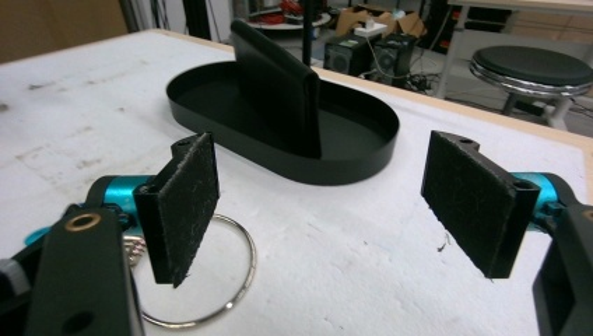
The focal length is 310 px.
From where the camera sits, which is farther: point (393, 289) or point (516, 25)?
point (516, 25)

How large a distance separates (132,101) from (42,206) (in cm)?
19.8

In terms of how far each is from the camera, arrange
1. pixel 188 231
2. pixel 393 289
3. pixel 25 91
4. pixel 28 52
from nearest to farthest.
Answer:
pixel 188 231
pixel 393 289
pixel 25 91
pixel 28 52

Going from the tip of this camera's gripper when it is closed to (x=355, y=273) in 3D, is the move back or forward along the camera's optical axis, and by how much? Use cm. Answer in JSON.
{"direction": "forward", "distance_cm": 9.6}

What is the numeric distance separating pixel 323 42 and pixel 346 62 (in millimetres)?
1332

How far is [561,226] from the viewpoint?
6.8 centimetres

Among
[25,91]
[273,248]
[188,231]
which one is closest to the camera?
[188,231]

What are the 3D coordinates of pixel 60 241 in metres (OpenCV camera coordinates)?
(-0.047, 0.015, 0.061)

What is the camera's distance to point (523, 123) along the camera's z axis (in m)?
0.375

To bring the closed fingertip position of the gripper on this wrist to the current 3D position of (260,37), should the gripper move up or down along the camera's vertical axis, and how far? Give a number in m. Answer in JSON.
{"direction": "up", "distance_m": 0.145}

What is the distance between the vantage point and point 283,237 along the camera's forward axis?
0.232 metres

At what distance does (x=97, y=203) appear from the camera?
3.15 inches

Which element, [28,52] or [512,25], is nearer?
[28,52]

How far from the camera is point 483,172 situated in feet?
0.269

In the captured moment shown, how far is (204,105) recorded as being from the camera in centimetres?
40.2

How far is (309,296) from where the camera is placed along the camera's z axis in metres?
0.195

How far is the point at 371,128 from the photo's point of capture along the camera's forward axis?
35.8 centimetres

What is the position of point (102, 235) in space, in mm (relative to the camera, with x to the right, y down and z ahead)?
(-40, 14, 62)

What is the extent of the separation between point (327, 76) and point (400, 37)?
4.970 ft

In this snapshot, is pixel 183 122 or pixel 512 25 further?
pixel 512 25

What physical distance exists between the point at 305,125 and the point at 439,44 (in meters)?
2.681

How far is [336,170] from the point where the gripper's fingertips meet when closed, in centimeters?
15.6

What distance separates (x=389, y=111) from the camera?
0.336m

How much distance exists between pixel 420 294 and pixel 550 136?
0.963 feet

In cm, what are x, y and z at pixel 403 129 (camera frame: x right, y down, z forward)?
(12.7, -4.5, 35.8)

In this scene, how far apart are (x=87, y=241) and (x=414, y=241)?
0.218 metres

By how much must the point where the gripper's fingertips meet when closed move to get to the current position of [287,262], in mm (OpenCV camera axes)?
(-15, 60, 102)
